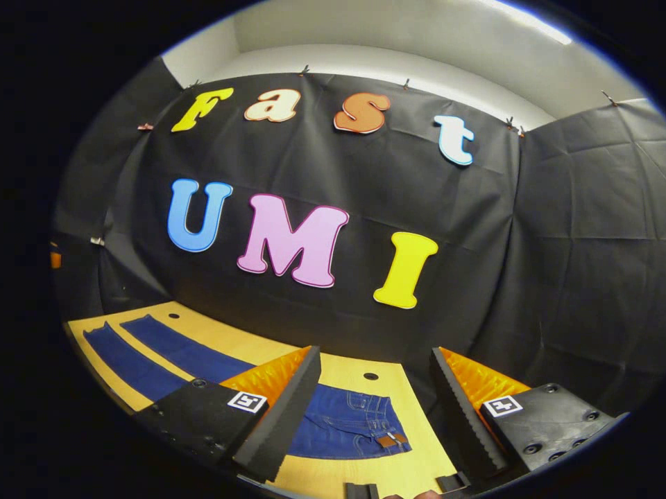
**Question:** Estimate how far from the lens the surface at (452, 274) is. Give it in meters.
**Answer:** Approximately 0.664m.

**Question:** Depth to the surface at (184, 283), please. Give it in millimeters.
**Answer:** Looks like 794mm.

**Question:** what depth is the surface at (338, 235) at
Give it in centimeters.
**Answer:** That's 69.8cm.

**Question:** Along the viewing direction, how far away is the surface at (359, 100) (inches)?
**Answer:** I'd say 26.3in.

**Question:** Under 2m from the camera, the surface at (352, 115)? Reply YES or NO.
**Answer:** YES

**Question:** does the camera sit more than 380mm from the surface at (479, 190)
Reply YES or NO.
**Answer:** YES

